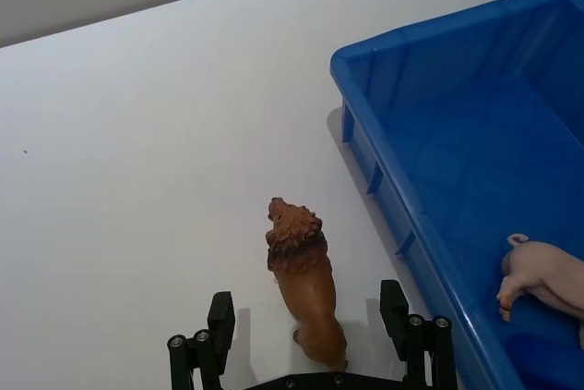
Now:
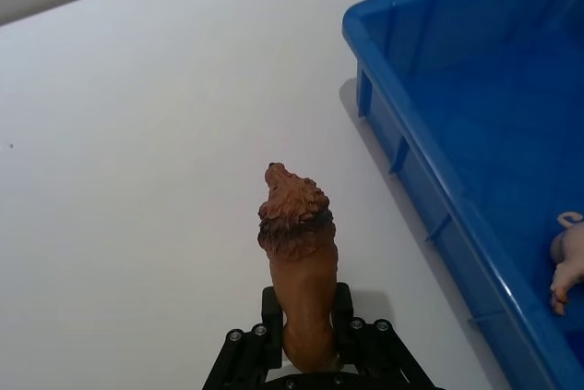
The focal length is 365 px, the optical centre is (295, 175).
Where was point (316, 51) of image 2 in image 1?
[307, 81]
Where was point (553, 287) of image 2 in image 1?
[498, 296]
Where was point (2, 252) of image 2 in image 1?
[11, 251]
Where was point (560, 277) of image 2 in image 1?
[505, 288]
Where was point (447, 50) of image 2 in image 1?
[421, 88]
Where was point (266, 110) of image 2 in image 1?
[260, 132]
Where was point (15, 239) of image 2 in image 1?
[23, 240]
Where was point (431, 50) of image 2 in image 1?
[407, 88]
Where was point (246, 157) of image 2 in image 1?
[241, 174]
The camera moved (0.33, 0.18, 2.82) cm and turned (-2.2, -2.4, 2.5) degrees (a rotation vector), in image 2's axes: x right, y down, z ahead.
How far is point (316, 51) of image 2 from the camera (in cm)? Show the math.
Same point in image 1: (307, 81)
Lens distortion: small
Without the rotation = (307, 81) rotated by (2.2, 2.4, -2.5) degrees = (318, 65)
Parallax in y = 65 - 51 = 14 px
Pixels from centre = 65 - 175 = -110 px
Depth = (focal length * move down - pixels from centre * move ahead) / parallax = (365 * 0.18 - (-110) * 2.82) / 14 = (65.7 - (-310.2)) / 14 = 375.9 / 14 = 26.8 cm
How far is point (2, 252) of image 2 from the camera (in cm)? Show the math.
Same point in image 1: (11, 251)
Lens distortion: small
Without the rotation = (11, 251) rotated by (2.2, 2.4, -2.5) degrees = (40, 246)
Parallax in x = 40 - 2 = 38 px
Pixels from centre = 40 - 295 = -255 px
Depth = (focal length * move right - pixels from centre * move ahead) / parallax = (365 * 0.33 - (-255) * 2.82) / 38 = (120.45 - (-719.1)) / 38 = 839.55 / 38 = 22.1 cm
